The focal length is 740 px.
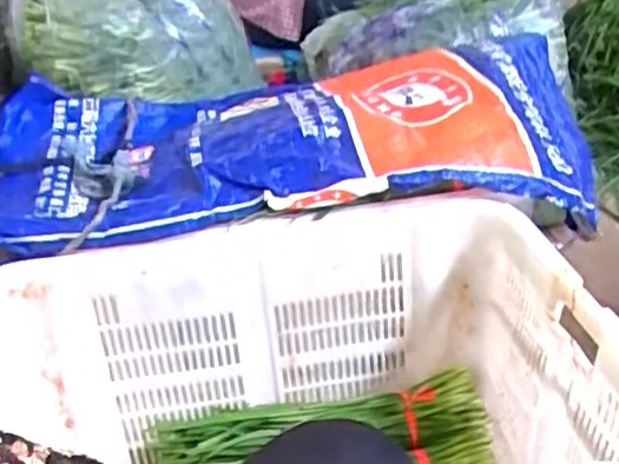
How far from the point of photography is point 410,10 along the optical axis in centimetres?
126.8

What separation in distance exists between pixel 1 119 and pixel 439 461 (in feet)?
2.827

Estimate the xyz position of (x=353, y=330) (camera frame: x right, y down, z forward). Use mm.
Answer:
(57, 128, 969)

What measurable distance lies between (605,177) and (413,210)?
2.602 feet

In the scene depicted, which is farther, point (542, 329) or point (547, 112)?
point (547, 112)

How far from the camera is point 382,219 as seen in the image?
0.914 metres

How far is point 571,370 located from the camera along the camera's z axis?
0.764 meters

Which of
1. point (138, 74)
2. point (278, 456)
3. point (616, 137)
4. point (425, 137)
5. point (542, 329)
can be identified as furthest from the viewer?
point (616, 137)

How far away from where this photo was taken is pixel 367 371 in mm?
1012

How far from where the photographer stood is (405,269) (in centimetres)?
92.5

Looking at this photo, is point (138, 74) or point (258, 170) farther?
point (138, 74)

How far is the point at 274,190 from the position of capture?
912 mm

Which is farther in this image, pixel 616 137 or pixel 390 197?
pixel 616 137

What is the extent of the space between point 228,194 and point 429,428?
0.397m

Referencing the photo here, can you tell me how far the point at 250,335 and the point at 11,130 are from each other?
56.7 cm

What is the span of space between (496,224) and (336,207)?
0.618 ft

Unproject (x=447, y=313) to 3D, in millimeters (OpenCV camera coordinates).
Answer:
(178, 106, 967)

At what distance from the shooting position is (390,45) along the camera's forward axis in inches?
48.48

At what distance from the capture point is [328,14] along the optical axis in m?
1.339

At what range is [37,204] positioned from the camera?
106.2 centimetres

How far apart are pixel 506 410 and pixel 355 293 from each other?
0.764 ft

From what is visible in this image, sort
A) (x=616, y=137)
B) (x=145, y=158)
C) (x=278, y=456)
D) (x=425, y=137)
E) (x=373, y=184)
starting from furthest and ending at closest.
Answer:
(x=616, y=137), (x=145, y=158), (x=425, y=137), (x=373, y=184), (x=278, y=456)

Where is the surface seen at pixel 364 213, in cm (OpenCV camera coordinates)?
(6.8, -2.2, 91.2)
